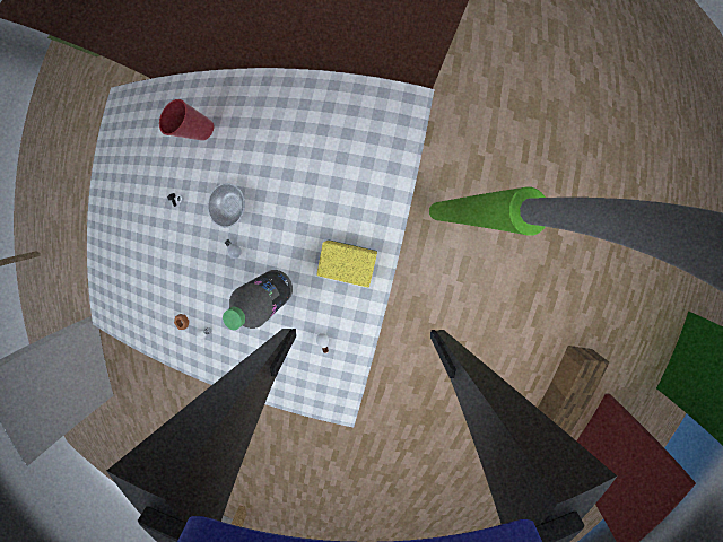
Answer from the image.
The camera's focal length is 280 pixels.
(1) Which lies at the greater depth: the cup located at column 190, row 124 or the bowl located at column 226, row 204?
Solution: The bowl.
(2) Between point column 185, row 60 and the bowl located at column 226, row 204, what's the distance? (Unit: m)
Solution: 0.485 meters.
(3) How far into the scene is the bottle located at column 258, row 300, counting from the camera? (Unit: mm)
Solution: 393 millimeters.
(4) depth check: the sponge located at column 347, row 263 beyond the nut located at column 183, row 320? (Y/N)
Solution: N.
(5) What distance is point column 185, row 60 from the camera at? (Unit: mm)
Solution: 509 millimeters.
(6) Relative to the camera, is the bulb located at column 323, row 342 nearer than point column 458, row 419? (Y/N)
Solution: Y.
